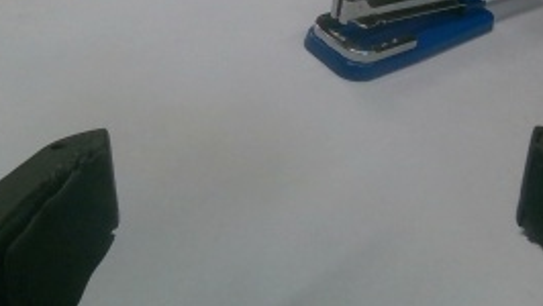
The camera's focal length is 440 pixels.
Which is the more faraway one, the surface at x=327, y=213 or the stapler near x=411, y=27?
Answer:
The stapler near x=411, y=27.
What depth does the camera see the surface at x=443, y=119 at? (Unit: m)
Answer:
0.235 meters.
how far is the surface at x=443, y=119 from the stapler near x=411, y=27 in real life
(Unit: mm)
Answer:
74 millimeters.
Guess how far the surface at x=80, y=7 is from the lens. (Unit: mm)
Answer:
308 millimeters.
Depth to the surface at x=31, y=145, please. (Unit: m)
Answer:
0.210 meters.
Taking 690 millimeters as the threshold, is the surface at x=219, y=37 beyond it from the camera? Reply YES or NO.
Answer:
NO.
